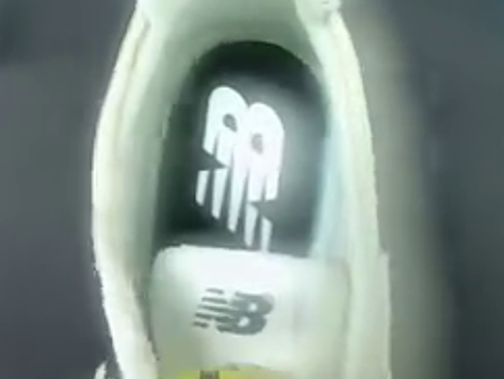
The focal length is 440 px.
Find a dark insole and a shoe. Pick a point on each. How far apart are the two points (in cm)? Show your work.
Dark insole: at (240, 171), depth ~ 15.6 cm
Shoe: at (236, 234), depth ~ 15.6 cm
Difference across the image ~ 2.2 cm
Depth difference = 15.6 - 15.6 = 0.0 cm
Straight-line distance = sqrt(difference across the image**2 + depth difference**2) = sqrt(2.2**2 + 0.0**2) = 2.2 cm
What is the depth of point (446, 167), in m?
0.190
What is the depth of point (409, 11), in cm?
19.6
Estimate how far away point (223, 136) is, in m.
0.157
